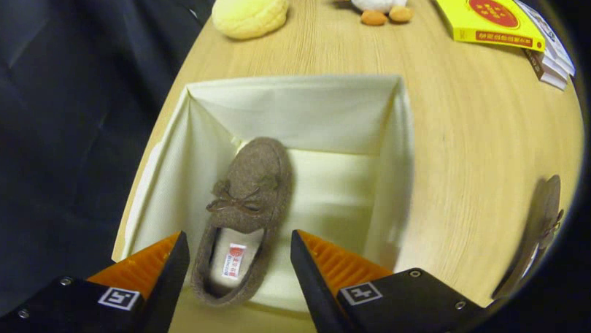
**distance from camera to the point at <282, 135>, in inches? Leave out the unit.**
10.7

**So how far away from us is the point at <137, 143> in this picture, in inches? Leave out the unit.**
28.3

**which is nearer, the point at <328, 185> or the point at <397, 60>**
point at <328, 185>

**Is the point at <188, 50> less than 20 inches away from where the picture was taken?**
no

**Compute the norm of the vector from the point at <188, 50> to the point at <137, 143>. I need it in inches. Leave out the unit.**
19.3

**Report the depth value at the point at <250, 204>. I need it in inches. Leave out the unit.**
9.8

